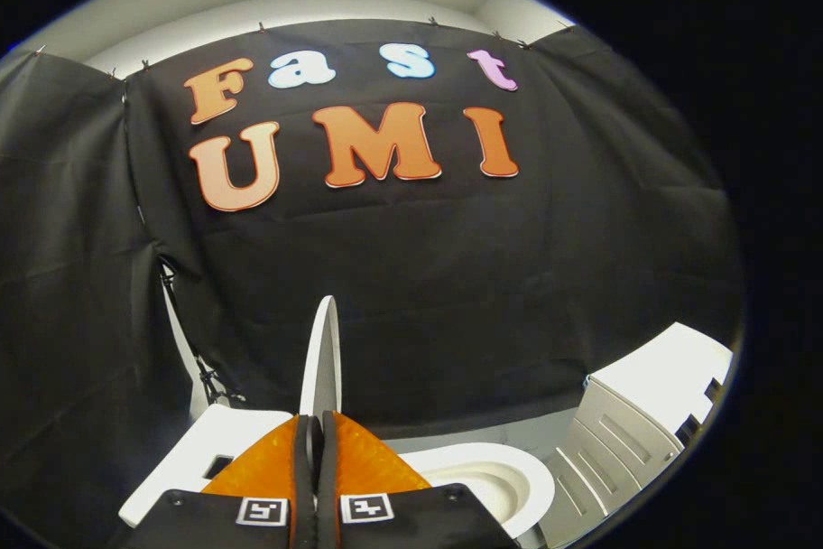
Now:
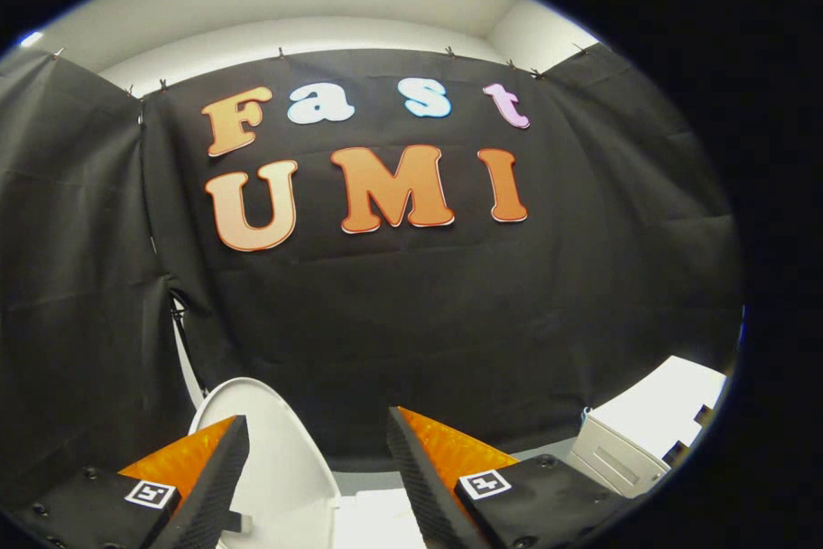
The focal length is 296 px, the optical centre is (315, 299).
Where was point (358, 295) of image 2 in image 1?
[346, 251]
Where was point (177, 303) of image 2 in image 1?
[166, 269]
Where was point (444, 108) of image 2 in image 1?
[427, 70]
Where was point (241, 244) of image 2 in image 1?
[226, 204]
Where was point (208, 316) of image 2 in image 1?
[198, 280]
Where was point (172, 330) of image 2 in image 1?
[162, 295]
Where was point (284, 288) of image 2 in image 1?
[271, 247]
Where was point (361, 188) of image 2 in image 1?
[344, 144]
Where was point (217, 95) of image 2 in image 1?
[198, 69]
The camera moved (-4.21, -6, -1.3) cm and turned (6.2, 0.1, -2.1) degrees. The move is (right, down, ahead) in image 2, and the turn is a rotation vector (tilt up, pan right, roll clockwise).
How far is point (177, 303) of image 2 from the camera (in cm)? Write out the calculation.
In image 1: (166, 269)
Lens distortion: too large to triangulate
Depth: about 110.5 cm
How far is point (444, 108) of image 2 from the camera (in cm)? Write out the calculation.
In image 1: (427, 70)
Lens distortion: too large to triangulate
Depth: about 88.6 cm
